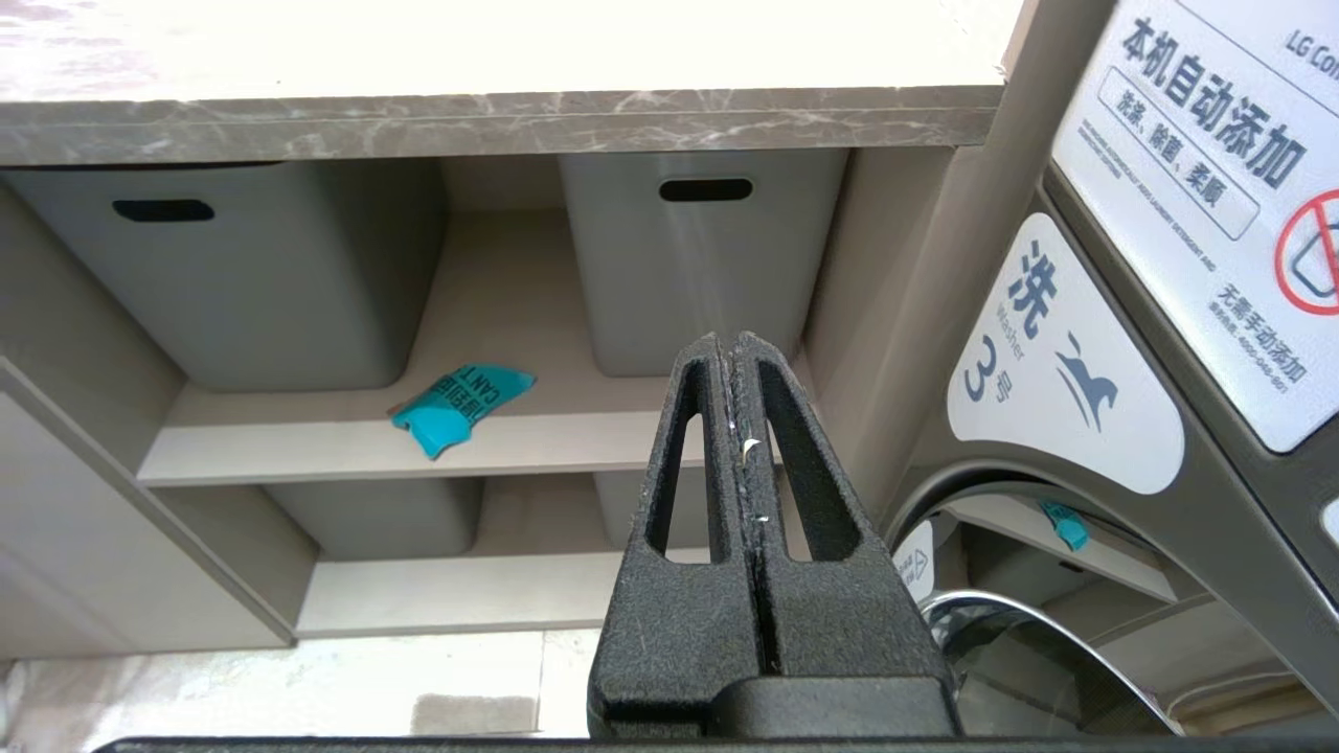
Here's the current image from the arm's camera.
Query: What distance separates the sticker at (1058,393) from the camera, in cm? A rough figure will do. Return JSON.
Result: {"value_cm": 32}
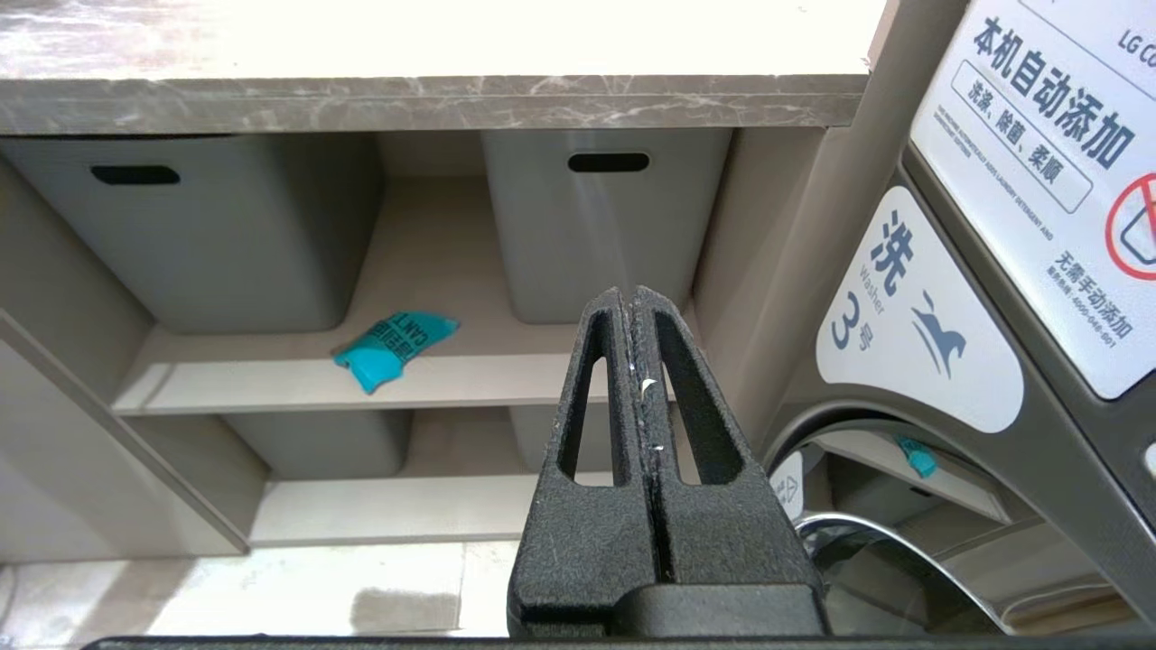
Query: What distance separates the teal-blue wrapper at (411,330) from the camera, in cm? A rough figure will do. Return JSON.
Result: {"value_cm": 74}
